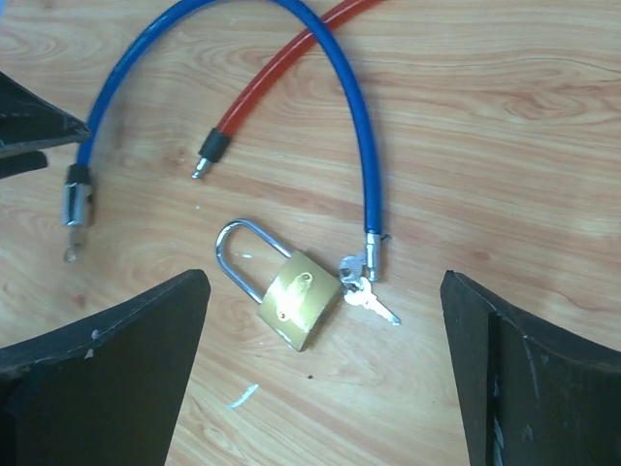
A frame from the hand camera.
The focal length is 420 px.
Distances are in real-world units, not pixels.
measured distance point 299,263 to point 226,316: 8 cm
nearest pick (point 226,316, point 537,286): Point 537,286
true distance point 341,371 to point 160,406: 19 cm
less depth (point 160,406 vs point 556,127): Point 160,406
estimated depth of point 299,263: 29 cm
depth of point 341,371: 28 cm
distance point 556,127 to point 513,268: 9 cm
